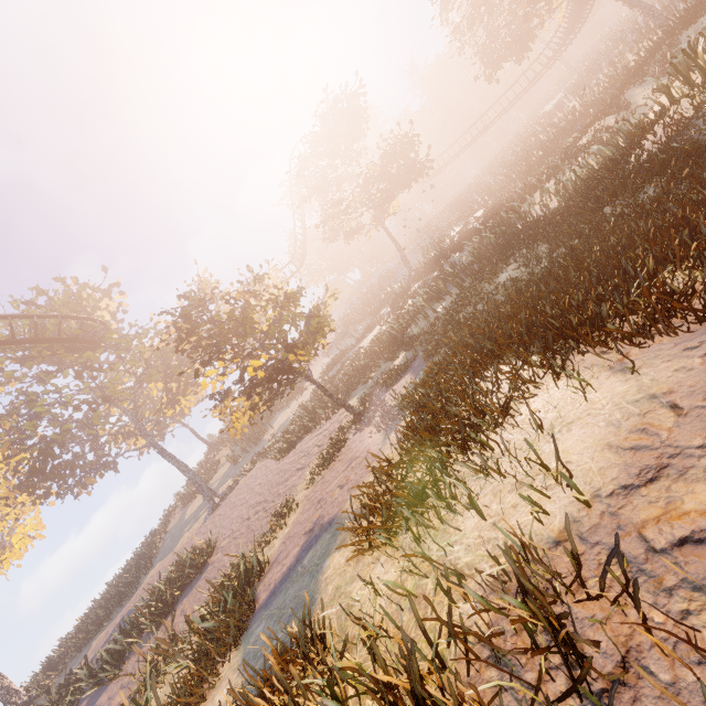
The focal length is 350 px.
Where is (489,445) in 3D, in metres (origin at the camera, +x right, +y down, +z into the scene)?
(1.44, 0.97, 3.72)

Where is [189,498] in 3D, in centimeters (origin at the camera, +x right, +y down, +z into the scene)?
(-1565, 1386, 3372)

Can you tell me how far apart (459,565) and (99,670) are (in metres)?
17.9

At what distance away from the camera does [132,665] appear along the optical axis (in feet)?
37.1

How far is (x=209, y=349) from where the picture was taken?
479 inches

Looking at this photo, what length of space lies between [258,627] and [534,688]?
5781 mm

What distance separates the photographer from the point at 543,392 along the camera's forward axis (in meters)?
3.94

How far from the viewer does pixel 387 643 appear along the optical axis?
9.11 ft

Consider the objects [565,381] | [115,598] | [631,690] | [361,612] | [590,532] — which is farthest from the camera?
[115,598]

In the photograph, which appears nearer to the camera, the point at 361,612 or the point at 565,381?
the point at 361,612

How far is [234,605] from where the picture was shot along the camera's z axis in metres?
7.62

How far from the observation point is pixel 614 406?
3.02 metres

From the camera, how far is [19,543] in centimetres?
2669

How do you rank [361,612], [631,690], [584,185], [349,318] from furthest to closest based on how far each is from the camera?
[349,318] → [584,185] → [361,612] → [631,690]

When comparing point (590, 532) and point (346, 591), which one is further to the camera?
point (346, 591)

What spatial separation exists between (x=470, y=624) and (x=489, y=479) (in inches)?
52.2

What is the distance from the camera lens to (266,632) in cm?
545

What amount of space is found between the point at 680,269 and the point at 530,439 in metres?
2.86

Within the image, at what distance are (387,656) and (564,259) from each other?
26.9 ft

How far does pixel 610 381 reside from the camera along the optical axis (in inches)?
132

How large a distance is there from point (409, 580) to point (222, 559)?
12778 millimetres

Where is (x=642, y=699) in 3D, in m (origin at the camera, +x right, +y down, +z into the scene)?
(1.20, 1.43, 1.46)

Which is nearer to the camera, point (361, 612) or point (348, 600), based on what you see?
point (361, 612)
